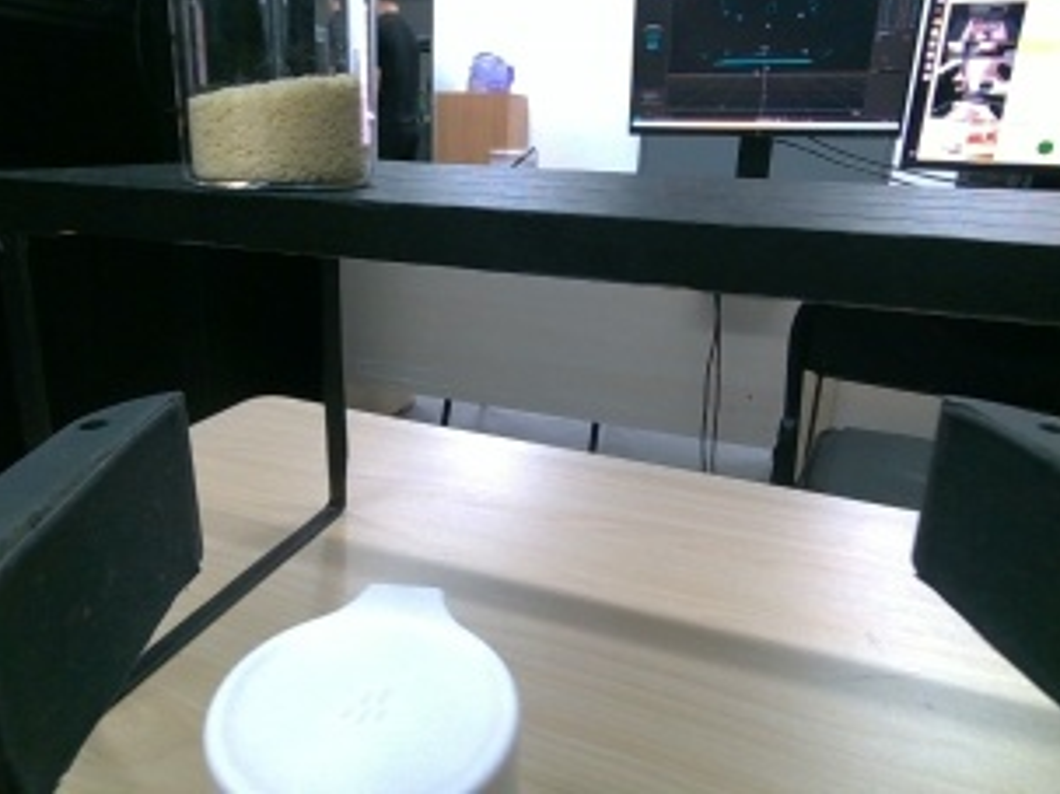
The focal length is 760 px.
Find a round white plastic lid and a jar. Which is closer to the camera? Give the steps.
Round white plastic lid: pixel (365, 704), depth ≈ 14.4 cm
Jar: pixel (271, 12), depth ≈ 20.4 cm
Comparison: 14.4 < 20.4
Answer: round white plastic lid
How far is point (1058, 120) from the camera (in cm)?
145.0
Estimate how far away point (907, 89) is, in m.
1.60
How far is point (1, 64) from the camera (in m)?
1.24
